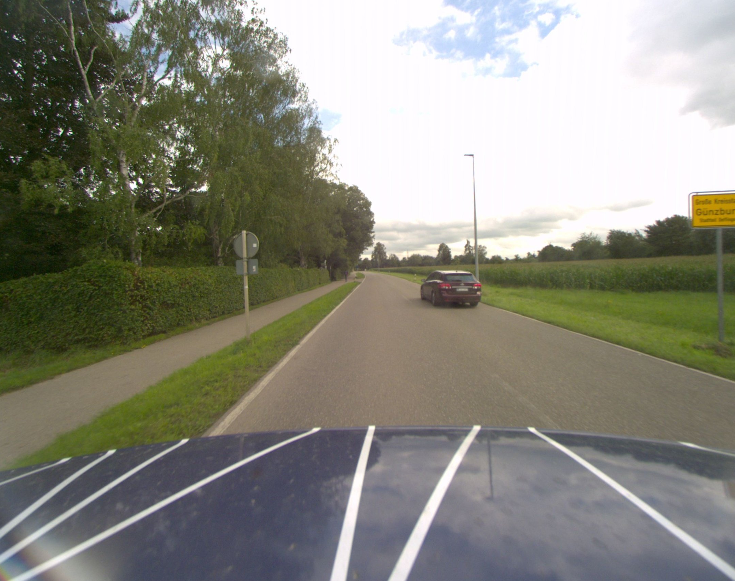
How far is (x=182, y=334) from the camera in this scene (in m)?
11.8

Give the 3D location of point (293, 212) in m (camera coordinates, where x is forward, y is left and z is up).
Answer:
(24.27, 5.88, 6.14)

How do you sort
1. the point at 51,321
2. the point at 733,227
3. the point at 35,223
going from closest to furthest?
the point at 733,227 → the point at 51,321 → the point at 35,223

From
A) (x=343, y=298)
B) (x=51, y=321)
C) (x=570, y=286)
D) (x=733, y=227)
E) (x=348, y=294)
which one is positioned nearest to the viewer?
(x=733, y=227)

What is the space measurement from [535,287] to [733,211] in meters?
19.6

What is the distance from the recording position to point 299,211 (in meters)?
27.8

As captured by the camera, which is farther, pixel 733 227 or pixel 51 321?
pixel 51 321

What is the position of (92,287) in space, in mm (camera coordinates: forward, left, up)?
(9296, 8097, 111)

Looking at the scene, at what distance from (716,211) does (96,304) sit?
14896 mm

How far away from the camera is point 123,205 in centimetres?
1086

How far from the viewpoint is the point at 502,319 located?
397 inches

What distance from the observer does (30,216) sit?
10872mm

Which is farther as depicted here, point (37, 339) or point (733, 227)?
point (37, 339)

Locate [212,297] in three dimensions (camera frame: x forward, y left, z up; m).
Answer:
(14.03, 6.90, -0.30)

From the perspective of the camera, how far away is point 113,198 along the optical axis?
38.3 feet

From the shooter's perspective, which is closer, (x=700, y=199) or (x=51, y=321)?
(x=700, y=199)

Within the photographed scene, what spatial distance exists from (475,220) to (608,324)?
31.0 feet

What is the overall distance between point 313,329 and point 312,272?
28521mm

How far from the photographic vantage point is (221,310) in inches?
585

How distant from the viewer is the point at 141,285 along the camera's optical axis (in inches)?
396

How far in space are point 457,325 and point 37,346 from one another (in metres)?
12.4

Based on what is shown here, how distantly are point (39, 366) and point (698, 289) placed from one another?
33.7 meters

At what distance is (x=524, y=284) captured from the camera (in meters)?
25.5
